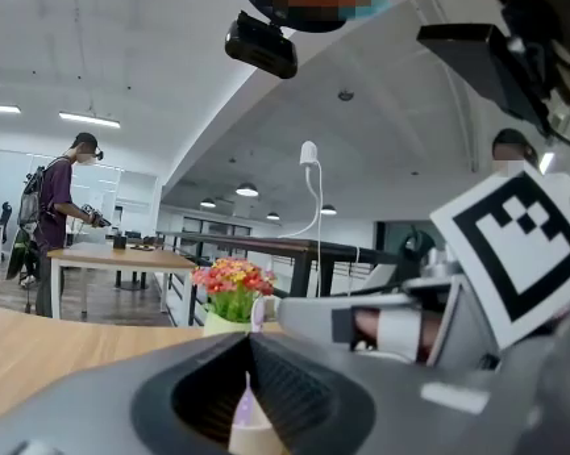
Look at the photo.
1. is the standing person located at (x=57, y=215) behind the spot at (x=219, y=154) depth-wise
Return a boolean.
False
